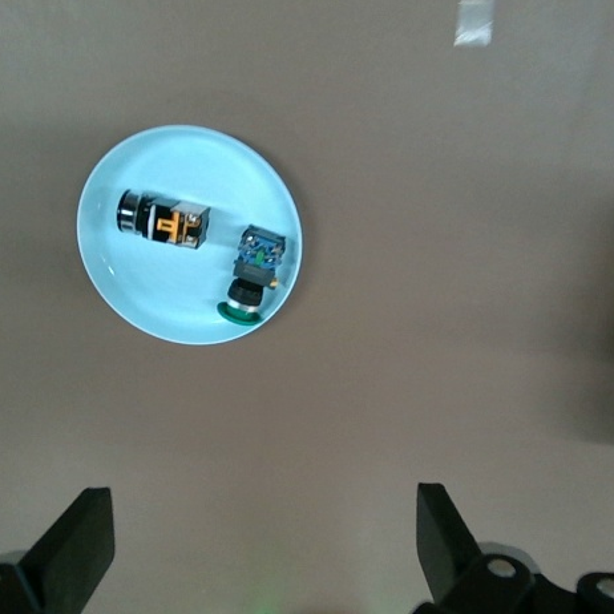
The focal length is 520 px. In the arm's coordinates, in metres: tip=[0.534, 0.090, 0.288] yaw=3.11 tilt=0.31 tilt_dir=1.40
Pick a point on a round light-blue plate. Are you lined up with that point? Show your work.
Round light-blue plate: pixel (137, 302)
Spot straight below the gripper: (301, 246)
Error right in the image: about -0.146 m
Error up in the image: about -0.053 m
Image right, in the arm's axes = (cos(yaw), sin(yaw)) = (cos(3.11), sin(3.11)) = (-1.000, 0.032)
Image up, in the arm's axes = (-sin(yaw), cos(yaw)) = (-0.032, -1.000)
Move = error right * image right + error up * image up = -0.146 * (-1.000, 0.032) + (-0.053) * (-0.032, -1.000) = (0.148, 0.048) m
Target = tip + move = (0.534, 0.090) + (0.148, 0.048) = (0.682, 0.138) m
Length of the move = sqrt(0.148^2 + 0.048^2) = 0.156 m
Lined up (within 0.02 m)? 0.156 >= 0.02, so no
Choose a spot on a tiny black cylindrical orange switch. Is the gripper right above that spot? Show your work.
Tiny black cylindrical orange switch: pixel (162, 222)
Spot straight below the gripper: (301, 246)
Error right in the image: about -0.106 m
Error up in the image: about 0.026 m
Image right, in the arm's axes = (cos(yaw), sin(yaw)) = (cos(3.11), sin(3.11)) = (-1.000, 0.032)
Image up, in the arm's axes = (-sin(yaw), cos(yaw)) = (-0.032, -1.000)
Move = error right * image right + error up * image up = -0.106 * (-1.000, 0.032) + 0.026 * (-0.032, -1.000) = (0.105, -0.029) m
Target = tip + move = (0.534, 0.090) + (0.105, -0.029) = (0.639, 0.061) m
Length of the move = sqrt(0.105^2 + (-0.029)^2) = 0.109 m
Lined up (within 0.02 m)? 0.109 >= 0.02, so no
